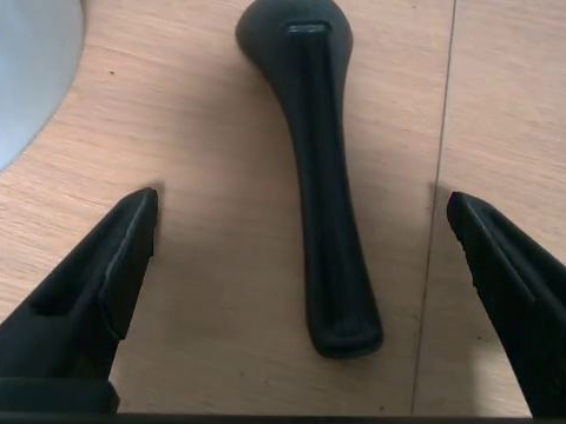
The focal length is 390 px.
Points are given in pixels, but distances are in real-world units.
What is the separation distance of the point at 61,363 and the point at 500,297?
0.098 meters

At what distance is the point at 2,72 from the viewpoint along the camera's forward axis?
0.448 feet

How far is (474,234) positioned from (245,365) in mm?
80

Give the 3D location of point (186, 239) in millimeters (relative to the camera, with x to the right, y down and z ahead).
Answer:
(-35, 10, 139)

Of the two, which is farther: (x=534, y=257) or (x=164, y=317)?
(x=164, y=317)

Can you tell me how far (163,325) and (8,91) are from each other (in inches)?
4.16

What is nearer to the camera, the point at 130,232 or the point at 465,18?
the point at 130,232

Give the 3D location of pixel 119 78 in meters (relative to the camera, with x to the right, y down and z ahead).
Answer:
(-0.067, -0.055, 0.155)

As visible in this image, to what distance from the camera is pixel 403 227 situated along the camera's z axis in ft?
0.479

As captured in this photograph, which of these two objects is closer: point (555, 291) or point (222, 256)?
point (555, 291)

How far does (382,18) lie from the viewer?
0.168 meters

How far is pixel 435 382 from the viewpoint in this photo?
126 mm

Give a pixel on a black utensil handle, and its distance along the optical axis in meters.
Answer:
[331,271], 0.125 meters

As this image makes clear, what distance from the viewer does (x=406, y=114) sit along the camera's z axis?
156 millimetres

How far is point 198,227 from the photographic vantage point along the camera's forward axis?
14.1cm

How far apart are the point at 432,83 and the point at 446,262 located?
74 mm

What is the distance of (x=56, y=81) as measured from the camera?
153 mm

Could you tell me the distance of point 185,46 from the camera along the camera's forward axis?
15.9 cm
